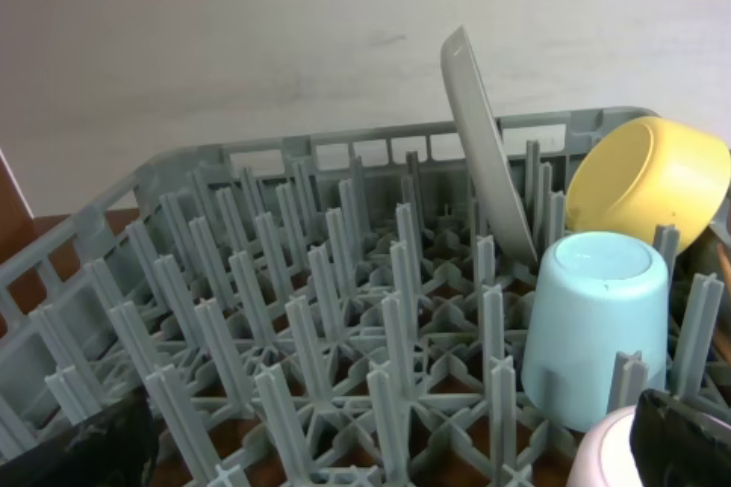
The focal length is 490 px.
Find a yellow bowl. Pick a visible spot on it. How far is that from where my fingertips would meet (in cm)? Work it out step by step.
Where the fingertips would meet: at (393, 419), depth ~ 9.5 cm
Yellow bowl: at (654, 176), depth ~ 31.0 cm
Forward = object depth - fingertip depth = 31.0 - 9.5 = 21.5 cm
Right of the fingertips ~ 16.4 cm
Down from the fingertips ~ -7.8 cm
Distance = sqrt(forward**2 + right**2 + down**2) = sqrt(21.5**2 + 16.4**2 + (-7.8)**2) = 28.1 cm
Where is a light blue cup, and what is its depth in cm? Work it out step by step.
Pixel: (600, 315)
Opposite edges: (528, 329), (665, 332)
Size in pixels = sqrt((665 - 528)**2 + (332 - 329)**2) = 137 px
Physical size ~ 6.4 cm
Depth = focal length * physical size / size in pixels = 490 * 6.4 / 137 = 22.9 cm
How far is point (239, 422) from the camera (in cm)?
30.4
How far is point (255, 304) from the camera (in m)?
0.34
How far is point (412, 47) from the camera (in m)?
0.56
